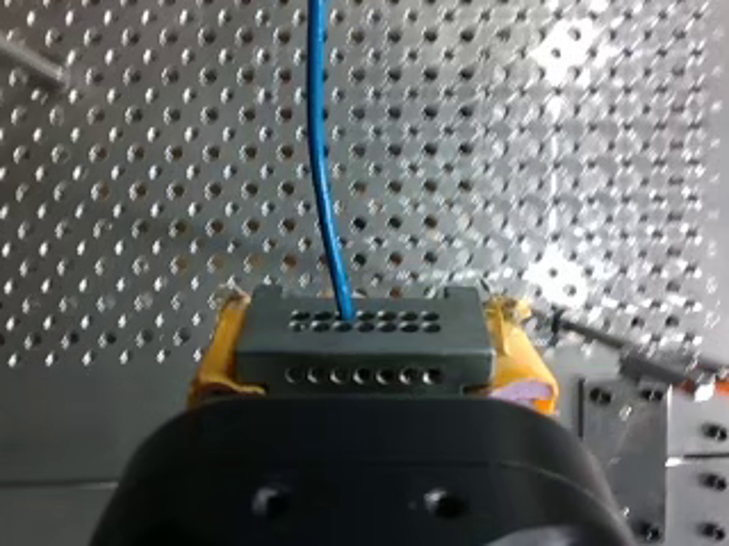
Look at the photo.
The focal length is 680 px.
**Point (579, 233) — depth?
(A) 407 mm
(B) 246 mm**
(A) 407 mm

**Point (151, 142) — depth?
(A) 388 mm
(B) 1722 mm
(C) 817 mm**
(A) 388 mm

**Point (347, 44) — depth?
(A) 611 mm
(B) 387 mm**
(B) 387 mm

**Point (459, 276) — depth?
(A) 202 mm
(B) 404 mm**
(B) 404 mm

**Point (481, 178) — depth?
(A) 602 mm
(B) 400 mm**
(B) 400 mm

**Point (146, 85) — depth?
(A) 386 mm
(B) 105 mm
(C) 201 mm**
(A) 386 mm

